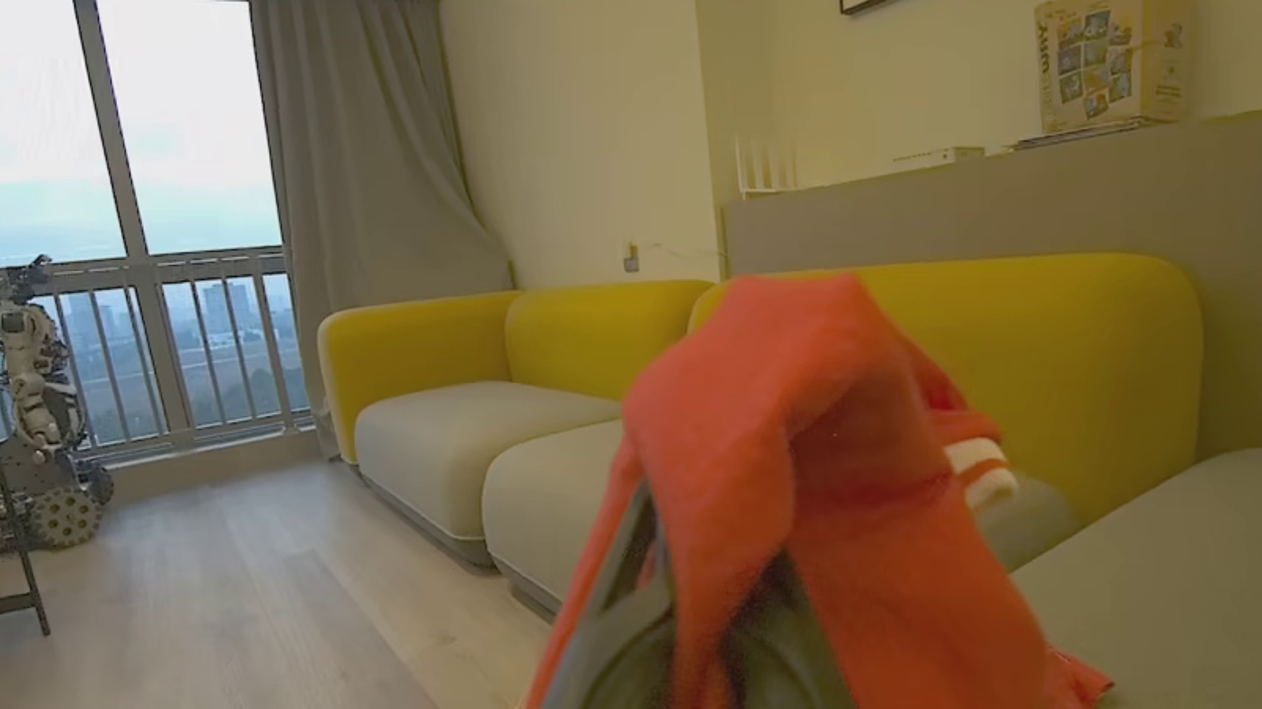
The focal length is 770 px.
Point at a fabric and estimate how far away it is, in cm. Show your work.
Location: (389, 240)
Edges: (271, 159), (454, 119)
Apparent size = sqrt((454 - 271)**2 + (159 - 119)**2) = 187 px
Real size ~ 80.4 cm
Distance from the camera = focal length * real size / apparent size = 770 * 80.4 / 187 = 331.1 cm
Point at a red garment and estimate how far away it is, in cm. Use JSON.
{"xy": [755, 421], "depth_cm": 9.0}
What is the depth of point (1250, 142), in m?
1.199
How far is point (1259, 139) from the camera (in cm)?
119.0
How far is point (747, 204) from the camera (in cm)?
218.7
